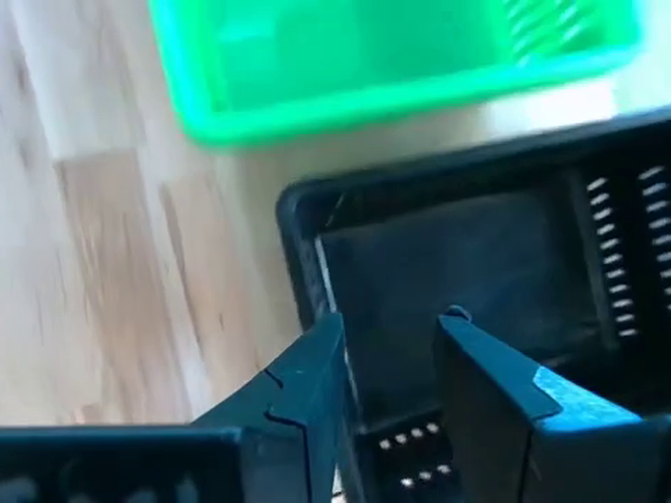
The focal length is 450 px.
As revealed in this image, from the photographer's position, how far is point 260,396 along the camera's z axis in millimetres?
65

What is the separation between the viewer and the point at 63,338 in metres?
0.220

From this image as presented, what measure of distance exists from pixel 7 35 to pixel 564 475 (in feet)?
0.911

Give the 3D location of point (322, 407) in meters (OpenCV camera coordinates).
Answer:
(-0.002, 0.023, 0.068)

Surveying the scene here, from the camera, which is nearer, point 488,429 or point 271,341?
point 488,429

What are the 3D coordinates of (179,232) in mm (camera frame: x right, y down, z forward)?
(-79, -10, 232)

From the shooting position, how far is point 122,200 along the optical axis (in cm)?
22.7

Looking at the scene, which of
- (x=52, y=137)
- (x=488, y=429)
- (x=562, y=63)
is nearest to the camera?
(x=488, y=429)

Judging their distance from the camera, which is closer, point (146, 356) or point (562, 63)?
point (562, 63)

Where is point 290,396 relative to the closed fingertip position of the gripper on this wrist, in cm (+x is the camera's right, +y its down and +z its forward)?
(-2.0, 0.2, -4.4)

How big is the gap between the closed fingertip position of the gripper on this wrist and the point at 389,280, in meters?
0.118

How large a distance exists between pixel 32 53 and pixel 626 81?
13.63 inches

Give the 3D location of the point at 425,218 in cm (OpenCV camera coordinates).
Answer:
(4.5, -1.6, 22.7)

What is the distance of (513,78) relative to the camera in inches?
5.95

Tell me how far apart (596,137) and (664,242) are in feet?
0.196

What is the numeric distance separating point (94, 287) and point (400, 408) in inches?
6.34

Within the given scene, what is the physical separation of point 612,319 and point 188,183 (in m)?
0.226

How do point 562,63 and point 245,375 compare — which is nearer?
point 562,63

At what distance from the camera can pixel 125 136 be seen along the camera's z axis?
0.746 feet

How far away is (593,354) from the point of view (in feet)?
0.735

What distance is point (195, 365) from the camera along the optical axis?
233 millimetres

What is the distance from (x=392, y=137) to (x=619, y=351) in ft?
0.532

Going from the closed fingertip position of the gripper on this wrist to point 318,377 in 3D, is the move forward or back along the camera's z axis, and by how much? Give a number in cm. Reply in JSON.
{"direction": "back", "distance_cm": 3.8}

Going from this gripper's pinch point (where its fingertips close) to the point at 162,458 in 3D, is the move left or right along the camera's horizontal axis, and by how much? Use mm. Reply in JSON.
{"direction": "left", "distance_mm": 27}

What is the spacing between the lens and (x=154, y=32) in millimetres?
231

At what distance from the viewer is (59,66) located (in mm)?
222

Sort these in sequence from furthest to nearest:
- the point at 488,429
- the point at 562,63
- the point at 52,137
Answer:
the point at 52,137
the point at 562,63
the point at 488,429
